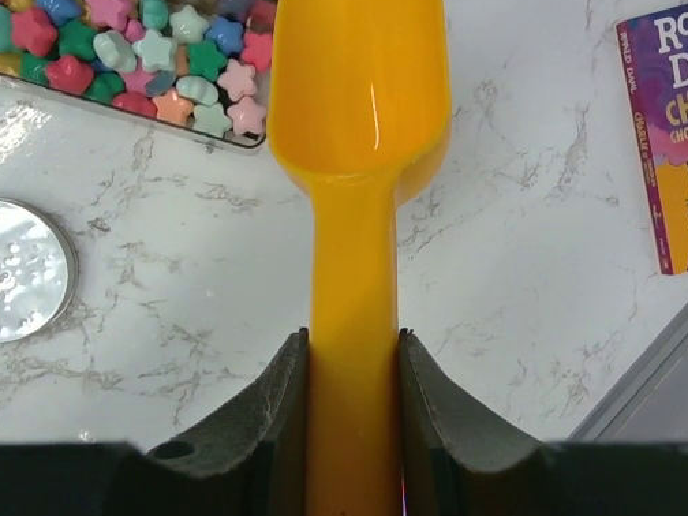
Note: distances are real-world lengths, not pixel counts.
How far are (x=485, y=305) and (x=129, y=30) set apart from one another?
28.9 centimetres

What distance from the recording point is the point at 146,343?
0.344 m

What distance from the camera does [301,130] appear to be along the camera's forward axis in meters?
0.178

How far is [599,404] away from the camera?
41.8 centimetres

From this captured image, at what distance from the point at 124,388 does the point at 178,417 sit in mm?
39

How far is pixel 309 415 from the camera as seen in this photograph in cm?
12.1

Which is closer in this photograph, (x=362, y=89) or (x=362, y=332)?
(x=362, y=332)

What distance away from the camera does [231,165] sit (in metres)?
0.346

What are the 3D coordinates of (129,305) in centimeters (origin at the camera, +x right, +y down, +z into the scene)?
(-13.5, 3.0, 34.0)

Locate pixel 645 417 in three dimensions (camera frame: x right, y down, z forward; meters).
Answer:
(0.250, 0.132, 0.427)

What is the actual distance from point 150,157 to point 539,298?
0.291 meters

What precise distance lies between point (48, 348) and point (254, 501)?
0.320m

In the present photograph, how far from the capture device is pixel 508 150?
0.385 m

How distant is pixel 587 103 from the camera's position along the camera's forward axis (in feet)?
1.296

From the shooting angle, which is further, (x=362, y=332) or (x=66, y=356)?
(x=66, y=356)

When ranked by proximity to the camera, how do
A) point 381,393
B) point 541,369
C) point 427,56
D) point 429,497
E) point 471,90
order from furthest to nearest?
point 541,369 > point 471,90 > point 427,56 > point 381,393 > point 429,497

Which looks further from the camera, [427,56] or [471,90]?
[471,90]

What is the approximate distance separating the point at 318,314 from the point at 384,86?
9.6cm

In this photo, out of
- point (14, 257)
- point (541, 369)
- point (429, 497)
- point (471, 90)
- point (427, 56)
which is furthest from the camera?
point (541, 369)

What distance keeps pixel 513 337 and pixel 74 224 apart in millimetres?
311

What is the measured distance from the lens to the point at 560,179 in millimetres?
395

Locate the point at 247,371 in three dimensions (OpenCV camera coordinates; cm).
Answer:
(-6.4, 7.7, 35.8)

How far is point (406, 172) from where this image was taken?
15.2 centimetres
